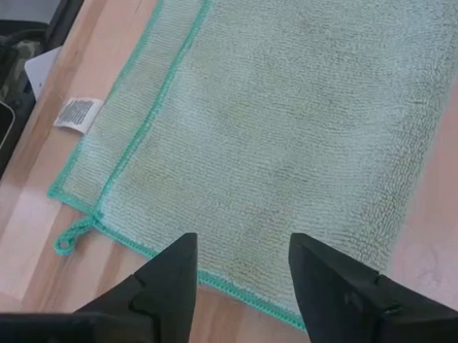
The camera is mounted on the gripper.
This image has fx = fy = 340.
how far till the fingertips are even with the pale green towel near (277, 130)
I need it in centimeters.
9.4 centimeters.
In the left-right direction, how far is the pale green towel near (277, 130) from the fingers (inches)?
Right: 1.1 inches.
